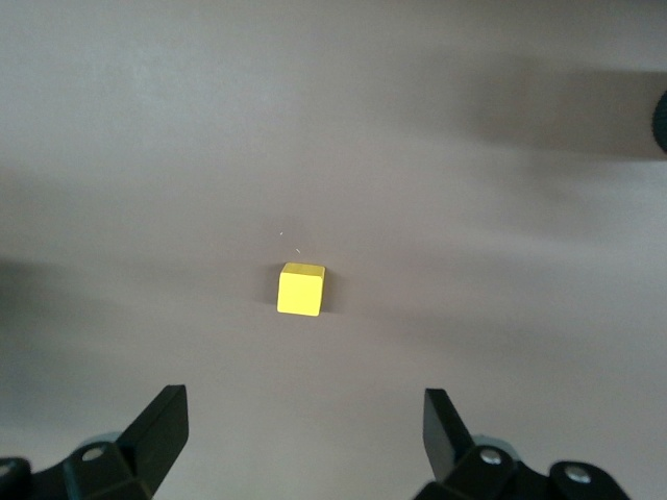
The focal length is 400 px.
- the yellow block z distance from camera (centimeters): 46.9
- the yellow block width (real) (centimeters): 4.8
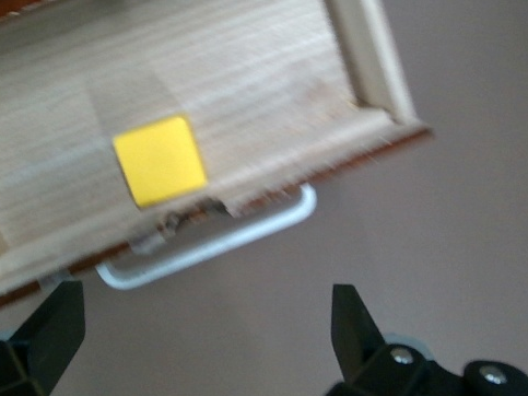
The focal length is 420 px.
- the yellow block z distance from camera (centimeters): 28.4
